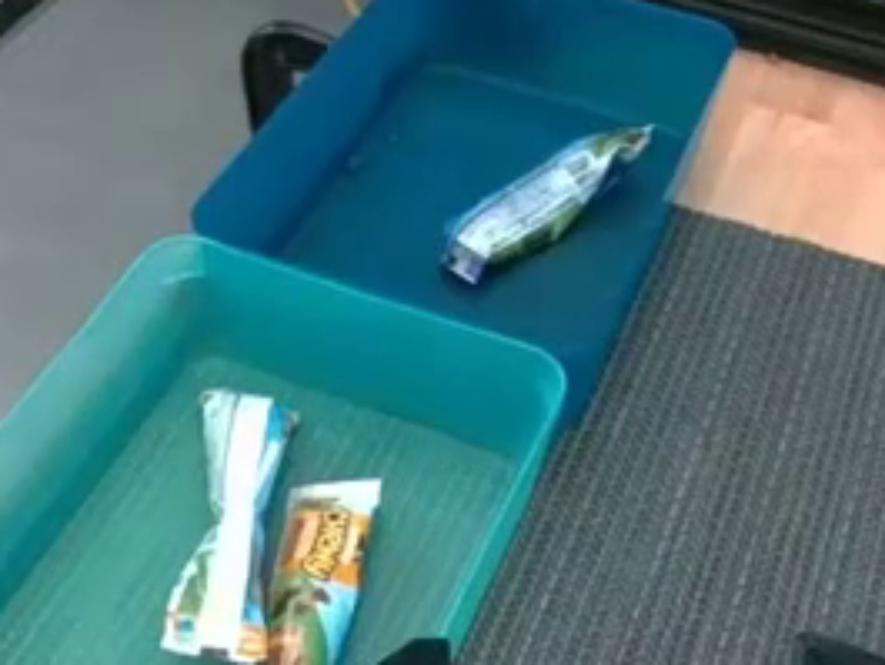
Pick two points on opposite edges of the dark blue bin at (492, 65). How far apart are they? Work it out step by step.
Actual size ≈ 19.2 cm
Edges: (325, 61), (662, 231)
Size in the image = √((662 - 325)² + (231 - 61)²) = 377 px
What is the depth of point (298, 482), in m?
0.46
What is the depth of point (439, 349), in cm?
44.5
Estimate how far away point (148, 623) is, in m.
0.42
